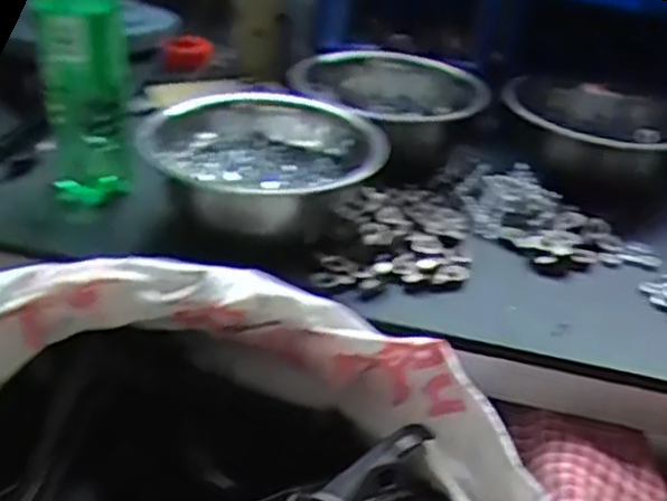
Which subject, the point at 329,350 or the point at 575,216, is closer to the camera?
the point at 329,350

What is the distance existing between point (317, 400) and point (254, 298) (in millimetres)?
96

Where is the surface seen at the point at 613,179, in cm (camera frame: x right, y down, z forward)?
(29.6, -7.5, 72.8)

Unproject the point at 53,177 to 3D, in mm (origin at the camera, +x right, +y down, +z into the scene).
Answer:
(-251, -66, 618)

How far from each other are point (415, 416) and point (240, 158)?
298mm

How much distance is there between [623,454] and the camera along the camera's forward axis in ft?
1.510

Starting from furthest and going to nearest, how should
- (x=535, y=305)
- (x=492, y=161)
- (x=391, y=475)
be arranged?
(x=492, y=161)
(x=535, y=305)
(x=391, y=475)

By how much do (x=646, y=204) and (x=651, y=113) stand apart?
187 mm

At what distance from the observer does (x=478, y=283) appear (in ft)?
1.757

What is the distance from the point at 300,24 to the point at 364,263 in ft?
1.704

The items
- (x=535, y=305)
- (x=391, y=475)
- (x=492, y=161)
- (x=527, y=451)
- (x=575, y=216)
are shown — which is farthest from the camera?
(x=492, y=161)

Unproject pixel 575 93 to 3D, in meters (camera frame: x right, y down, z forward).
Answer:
(0.310, -0.201, 0.881)

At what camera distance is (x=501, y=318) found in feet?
1.687

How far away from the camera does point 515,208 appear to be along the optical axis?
24.70 inches

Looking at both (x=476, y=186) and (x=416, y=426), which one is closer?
(x=416, y=426)

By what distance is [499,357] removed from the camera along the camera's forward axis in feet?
1.560

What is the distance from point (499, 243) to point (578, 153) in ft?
0.565

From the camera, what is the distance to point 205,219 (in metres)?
0.523

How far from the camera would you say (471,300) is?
0.515 m

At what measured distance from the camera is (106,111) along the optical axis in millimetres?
556

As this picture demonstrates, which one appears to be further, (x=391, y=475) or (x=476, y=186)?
(x=476, y=186)

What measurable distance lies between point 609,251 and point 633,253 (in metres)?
0.020

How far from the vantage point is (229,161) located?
628mm
